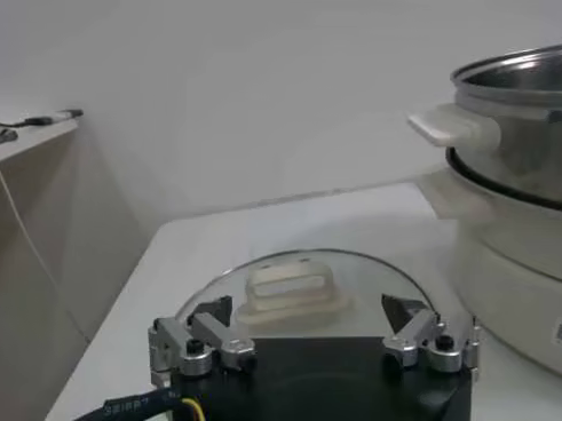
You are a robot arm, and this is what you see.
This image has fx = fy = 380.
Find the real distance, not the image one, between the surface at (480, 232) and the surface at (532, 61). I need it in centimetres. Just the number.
22.0

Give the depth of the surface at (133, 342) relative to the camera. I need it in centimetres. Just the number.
41.0

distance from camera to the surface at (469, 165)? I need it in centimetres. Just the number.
30.7

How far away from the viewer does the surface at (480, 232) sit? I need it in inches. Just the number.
12.2

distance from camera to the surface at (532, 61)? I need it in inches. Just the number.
15.4

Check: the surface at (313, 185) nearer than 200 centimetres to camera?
yes

